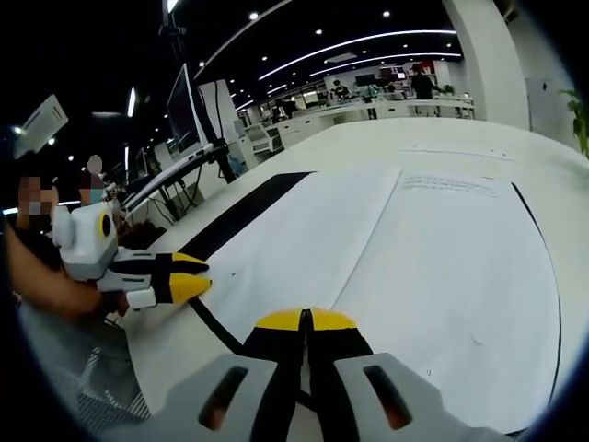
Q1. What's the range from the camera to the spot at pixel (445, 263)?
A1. roughly 11cm

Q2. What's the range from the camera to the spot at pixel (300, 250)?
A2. roughly 18cm

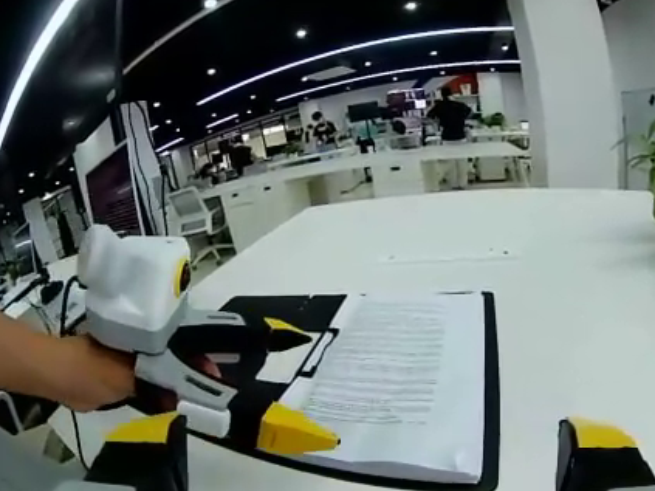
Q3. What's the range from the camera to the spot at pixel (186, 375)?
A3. roughly 18cm

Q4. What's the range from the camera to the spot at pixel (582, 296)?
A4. roughly 36cm

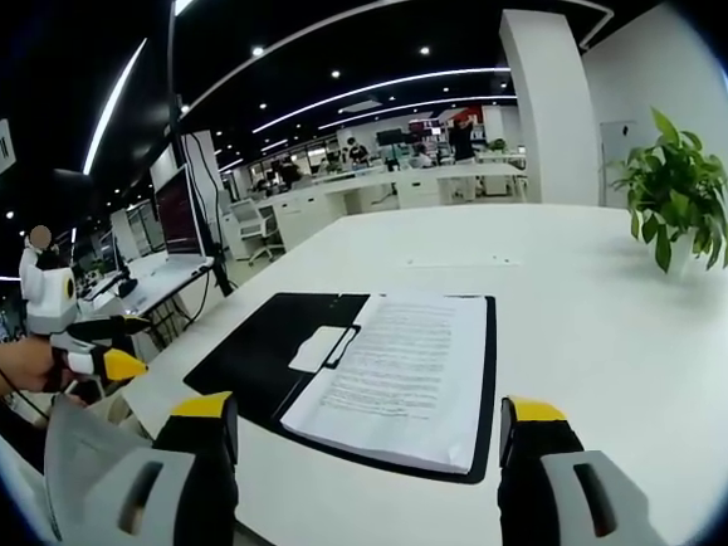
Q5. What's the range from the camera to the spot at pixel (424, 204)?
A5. roughly 235cm

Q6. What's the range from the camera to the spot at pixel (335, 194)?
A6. roughly 283cm

